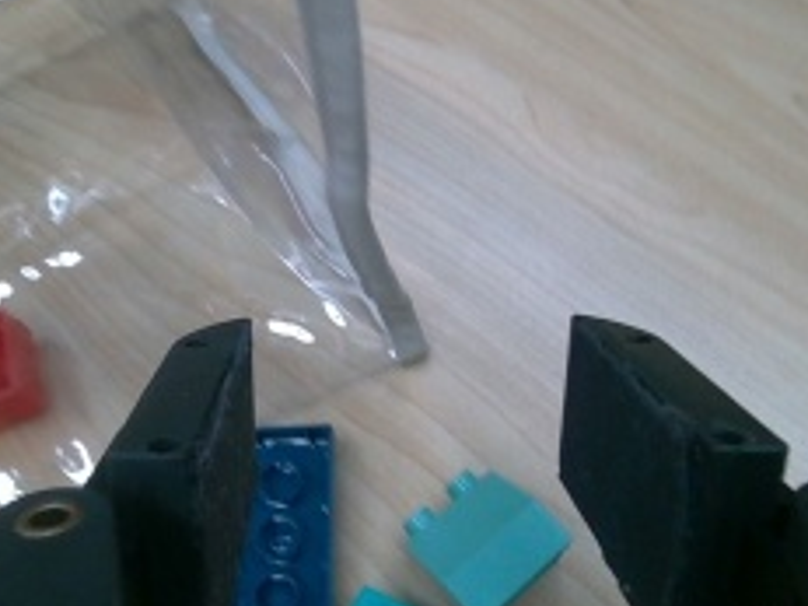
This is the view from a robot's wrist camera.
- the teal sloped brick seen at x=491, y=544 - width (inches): 1.3
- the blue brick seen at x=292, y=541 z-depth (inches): 8.4
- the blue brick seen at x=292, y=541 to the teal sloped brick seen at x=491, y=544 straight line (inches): 2.2
